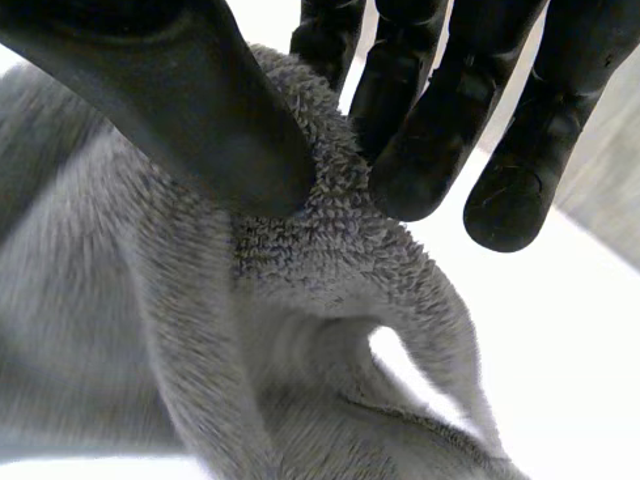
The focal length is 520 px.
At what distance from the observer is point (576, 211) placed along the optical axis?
26.01 inches

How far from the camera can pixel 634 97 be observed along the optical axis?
1.956 ft

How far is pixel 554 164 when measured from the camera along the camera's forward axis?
0.375 feet

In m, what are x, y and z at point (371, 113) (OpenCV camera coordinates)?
(0.014, -0.034, 0.140)

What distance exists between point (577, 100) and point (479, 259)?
1.330ft

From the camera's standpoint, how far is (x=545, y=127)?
0.379ft

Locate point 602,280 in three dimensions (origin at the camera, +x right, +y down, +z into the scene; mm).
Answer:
(317, 46, 562)

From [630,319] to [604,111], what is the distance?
10.47 inches

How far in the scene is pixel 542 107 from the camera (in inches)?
4.62

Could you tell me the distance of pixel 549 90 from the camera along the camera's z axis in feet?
0.386

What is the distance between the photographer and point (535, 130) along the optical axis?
11.6cm

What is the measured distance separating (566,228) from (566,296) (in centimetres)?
16.6

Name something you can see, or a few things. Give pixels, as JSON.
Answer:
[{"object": "towel", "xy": [318, 284]}]

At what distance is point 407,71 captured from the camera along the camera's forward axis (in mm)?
140
